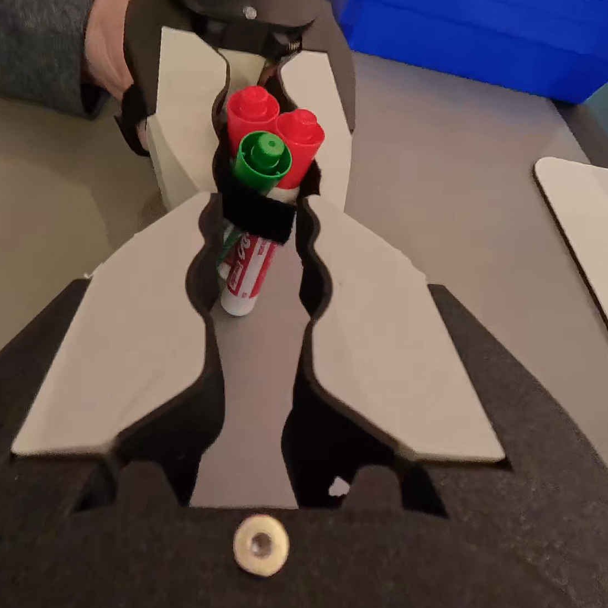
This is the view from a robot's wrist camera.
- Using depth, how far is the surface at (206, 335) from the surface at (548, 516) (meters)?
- The segment joining the surface at (206, 335) and the surface at (548, 516) has a length of 0.054 meters.
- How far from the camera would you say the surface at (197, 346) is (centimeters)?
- The surface at (197, 346) appears at a camera distance of 7.8 centimeters.
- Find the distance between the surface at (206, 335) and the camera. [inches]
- The surface at (206, 335) lies at roughly 3.2 inches from the camera.
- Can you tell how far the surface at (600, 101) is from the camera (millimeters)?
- From the lens, the surface at (600, 101) is about 502 millimeters away.
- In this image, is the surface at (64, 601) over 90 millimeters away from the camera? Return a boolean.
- False
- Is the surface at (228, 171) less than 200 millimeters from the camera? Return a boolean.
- True
